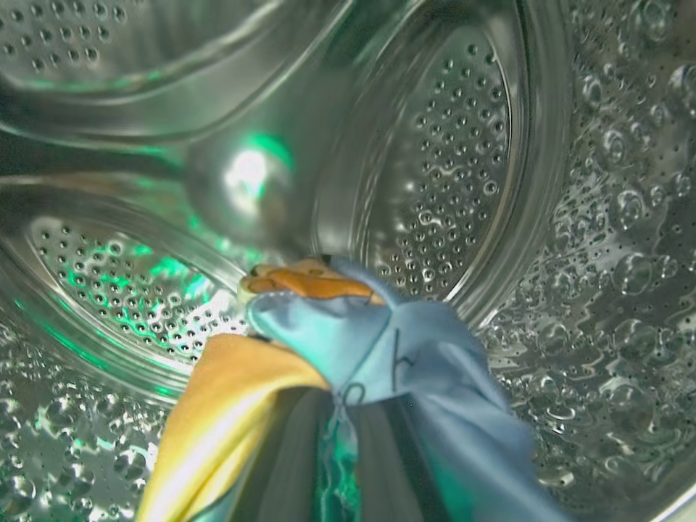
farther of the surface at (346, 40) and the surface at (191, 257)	the surface at (191, 257)
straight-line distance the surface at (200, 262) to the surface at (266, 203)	8.3 centimetres
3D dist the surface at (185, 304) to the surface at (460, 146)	28.2 centimetres
